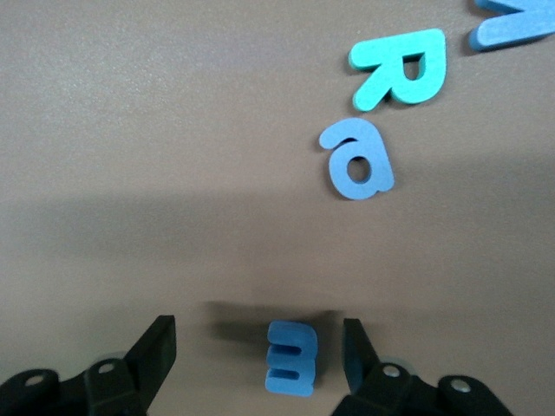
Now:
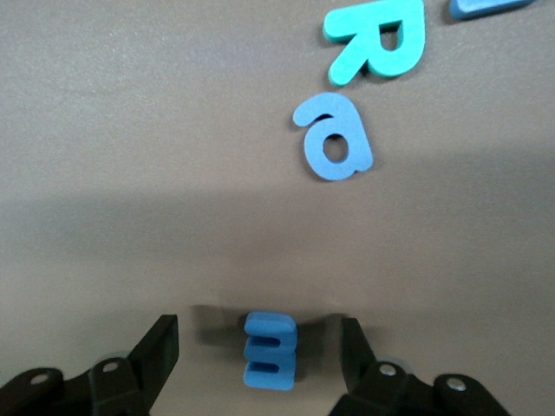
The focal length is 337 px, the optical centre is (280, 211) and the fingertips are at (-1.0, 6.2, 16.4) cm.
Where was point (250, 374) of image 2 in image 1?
[271, 380]
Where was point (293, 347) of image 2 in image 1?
[313, 355]
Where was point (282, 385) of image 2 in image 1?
[301, 391]
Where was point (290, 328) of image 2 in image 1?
[310, 337]
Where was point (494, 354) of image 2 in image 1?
[499, 358]
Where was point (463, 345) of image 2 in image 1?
[468, 348]
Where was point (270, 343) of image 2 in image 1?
[292, 351]
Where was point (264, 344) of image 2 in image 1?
[286, 352]
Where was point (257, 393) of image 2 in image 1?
[276, 396]
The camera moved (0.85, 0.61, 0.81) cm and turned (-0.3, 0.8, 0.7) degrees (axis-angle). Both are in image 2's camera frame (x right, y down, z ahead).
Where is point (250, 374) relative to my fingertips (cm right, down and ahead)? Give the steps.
Match in image 1: (271, 380)
Lens distortion: small
With the camera's turn undone = (271, 380) rotated by (0.3, -0.8, -0.7) degrees = (268, 378)
Shift in x = 268 - 250 = 18 px
Pixels from centre = 268 - 280 = -12 px
Depth = (focal length · move right - pixels from centre · move ahead) / shift = (337 · 0.85 - (-12) · 0.81) / 18 = (286.45 - (-9.72)) / 18 = 296.17 / 18 = 16.5 cm
Right of the camera = (x - centre x) · depth / focal length = (250 - 280) · 16.5 / 337 = -1.5 cm
Down from the camera = (y - centre y) · depth / focal length = (374 - 211) · 16.5 / 337 = 8.0 cm
Offset = (right, down, depth) - fingertips = (-1.5, 8.0, 16.5) - (-1.0, 6.2, 16.4) = (-0.5, 1.8, 0.1) cm
If I closed now, would that point be between the fingertips? maybe
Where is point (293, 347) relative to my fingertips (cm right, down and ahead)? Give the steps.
Match in image 1: (313, 355)
Lens distortion: small
With the camera's turn undone = (313, 355) rotated by (0.3, -0.8, -0.7) degrees = (310, 352)
Shift in x = 310 - 293 = 17 px
Pixels from centre = 310 - 280 = 30 px
Depth = (focal length · move right - pixels from centre · move ahead) / shift = (337 · 0.85 - 30 · 0.81) / 17 = (286.45 - 24.3) / 17 = 262.15 / 17 = 15.4 cm
Right of the camera = (x - centre x) · depth / focal length = (293 - 280) · 15.4 / 337 = 0.6 cm
Down from the camera = (y - centre y) · depth / focal length = (347 - 211) · 15.4 / 337 = 6.2 cm
Offset = (right, down, depth) - fingertips = (0.6, 6.2, 15.4) - (-1.0, 6.2, 16.4) = (1.6, 0.0, -1.0) cm
If I closed now, would that point be between the fingertips? yes
